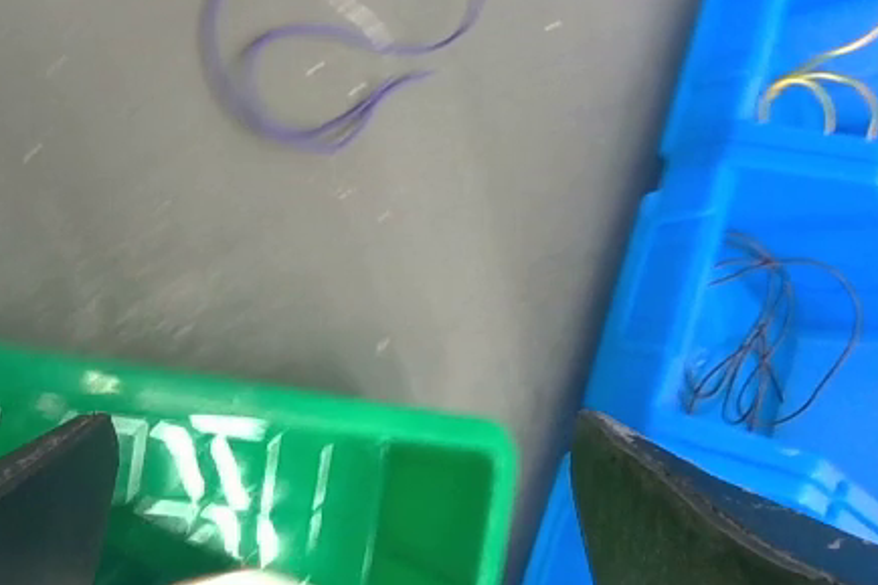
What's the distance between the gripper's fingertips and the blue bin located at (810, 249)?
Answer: 394 millimetres
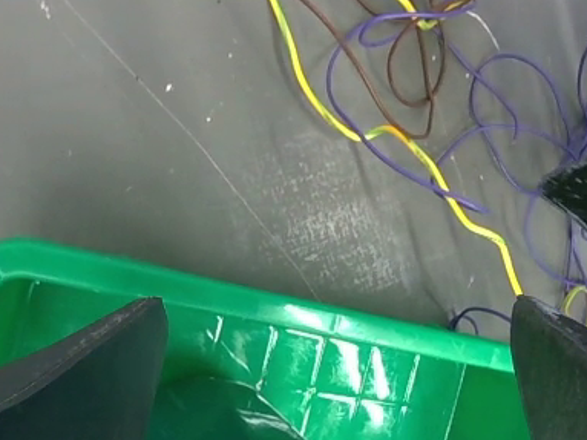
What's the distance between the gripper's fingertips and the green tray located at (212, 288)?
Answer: 68 millimetres
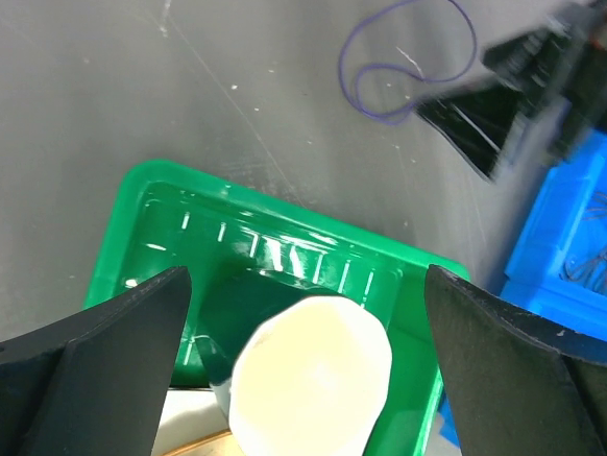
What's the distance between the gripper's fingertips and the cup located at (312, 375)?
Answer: 62 millimetres
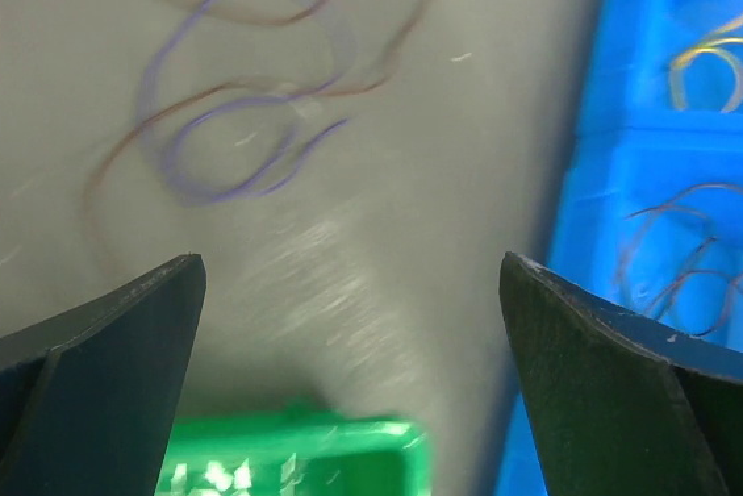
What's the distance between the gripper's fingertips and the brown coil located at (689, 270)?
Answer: 368 millimetres
